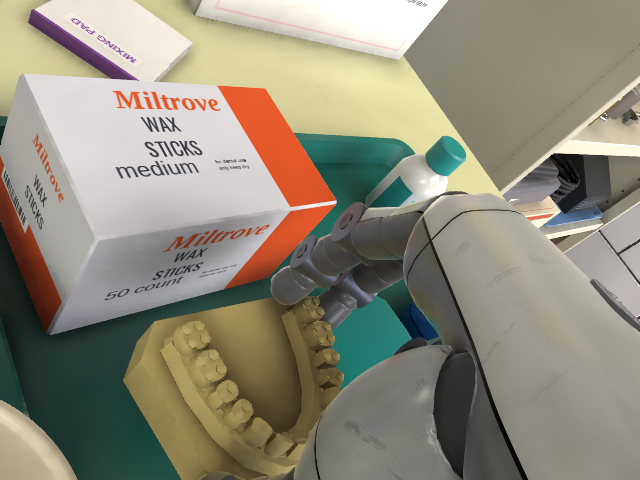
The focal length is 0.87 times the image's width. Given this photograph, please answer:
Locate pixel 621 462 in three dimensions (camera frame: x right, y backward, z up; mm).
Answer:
(37, -68, -27)

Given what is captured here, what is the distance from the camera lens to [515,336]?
0.09 meters

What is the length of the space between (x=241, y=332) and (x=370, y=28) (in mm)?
425

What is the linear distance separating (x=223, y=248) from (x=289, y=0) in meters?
0.30

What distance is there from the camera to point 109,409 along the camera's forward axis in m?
0.22

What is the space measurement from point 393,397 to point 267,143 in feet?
0.60

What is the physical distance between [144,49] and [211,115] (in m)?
0.14

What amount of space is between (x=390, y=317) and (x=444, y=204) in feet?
0.59

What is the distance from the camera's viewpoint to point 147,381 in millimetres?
174

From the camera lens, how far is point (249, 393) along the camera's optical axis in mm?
189

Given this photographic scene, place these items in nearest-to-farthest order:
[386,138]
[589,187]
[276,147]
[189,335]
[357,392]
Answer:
1. [357,392]
2. [189,335]
3. [276,147]
4. [386,138]
5. [589,187]

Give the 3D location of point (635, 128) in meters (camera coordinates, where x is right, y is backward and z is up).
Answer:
(0.603, -1.065, 0.213)

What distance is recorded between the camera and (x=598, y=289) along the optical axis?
0.341ft

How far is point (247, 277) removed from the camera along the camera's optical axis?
0.29 metres

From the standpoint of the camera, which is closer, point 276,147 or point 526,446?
point 526,446

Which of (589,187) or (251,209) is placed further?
(589,187)

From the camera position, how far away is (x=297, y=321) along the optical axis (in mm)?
210

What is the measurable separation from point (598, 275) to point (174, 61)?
6.142 feet

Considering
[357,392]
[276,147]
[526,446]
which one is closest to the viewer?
[526,446]

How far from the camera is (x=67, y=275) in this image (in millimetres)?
201

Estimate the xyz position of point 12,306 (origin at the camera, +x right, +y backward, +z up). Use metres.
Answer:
(-0.124, -0.225, -0.027)

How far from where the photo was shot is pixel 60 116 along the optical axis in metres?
0.20

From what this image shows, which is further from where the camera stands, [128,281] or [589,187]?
[589,187]
